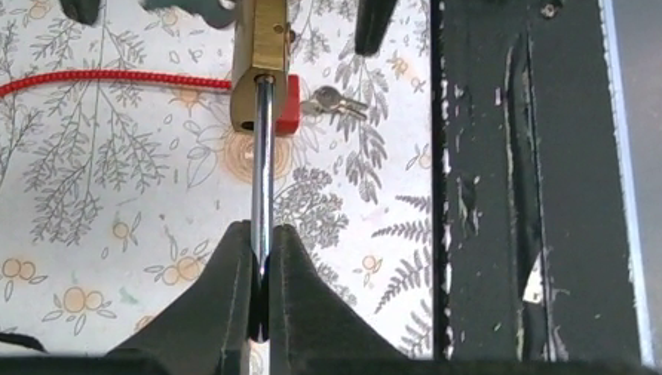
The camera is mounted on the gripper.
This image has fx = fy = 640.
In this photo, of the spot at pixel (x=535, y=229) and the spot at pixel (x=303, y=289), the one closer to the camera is the spot at pixel (x=303, y=289).
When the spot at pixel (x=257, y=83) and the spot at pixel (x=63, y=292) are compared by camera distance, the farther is the spot at pixel (x=63, y=292).
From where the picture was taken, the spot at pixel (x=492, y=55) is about 425 mm away.
